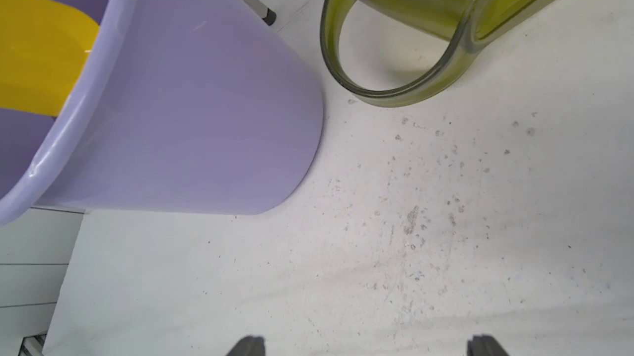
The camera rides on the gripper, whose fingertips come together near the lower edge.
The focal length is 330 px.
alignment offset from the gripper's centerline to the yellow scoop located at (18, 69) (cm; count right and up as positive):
[-19, 5]
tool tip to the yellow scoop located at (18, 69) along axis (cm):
12
